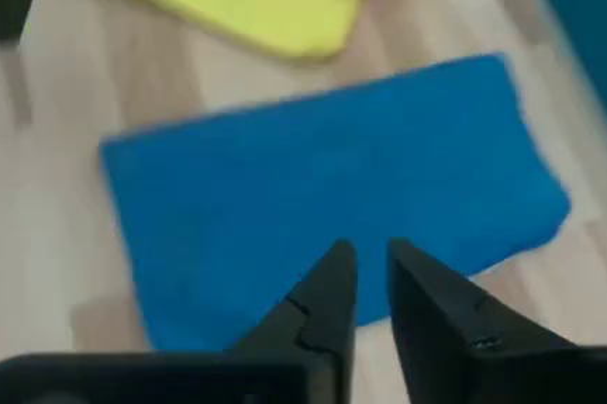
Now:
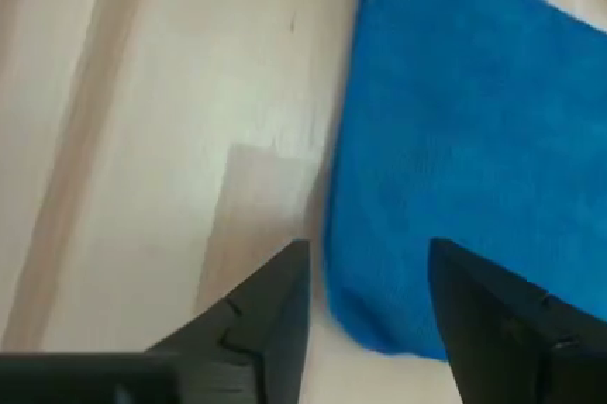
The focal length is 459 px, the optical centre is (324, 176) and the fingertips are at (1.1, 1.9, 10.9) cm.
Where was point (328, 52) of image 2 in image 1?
[106, 221]
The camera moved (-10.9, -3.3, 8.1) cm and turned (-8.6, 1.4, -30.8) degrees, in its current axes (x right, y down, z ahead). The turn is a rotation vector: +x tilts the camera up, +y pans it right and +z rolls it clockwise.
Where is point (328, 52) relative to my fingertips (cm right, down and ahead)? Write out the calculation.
Match in image 1: (106, 221)
Lens distortion: small
Corrected for the turn = (106, 221) rotated by (8.6, -1.4, 30.8) degrees = (115, 31)
Parallax in x = 115 - 328 = -213 px
Pixels from centre = 115 - 324 = -209 px
Depth = (focal length * move right - pixels from centre * move ahead) / parallax = (459 * (-10.9) - (-209) * 8.1) / (-213) = (-5003.1 - (-1692.9)) / (-213) = -3310.2 / (-213) = 15.5 cm
Right of the camera = (x - centre x) * depth / focal length = (328 - 324) * 15.5 / 459 = 0.1 cm
Down from the camera = (y - centre y) * depth / focal length = (52 - 176) * 15.5 / 459 = -4.2 cm
From the fingertips = (right, down, depth) - fingertips = (0.1, -4.2, 15.5) - (1.1, 1.9, 10.9) = (-1.0, -6.1, 4.6) cm
If I closed now, would that point be between the fingertips? no
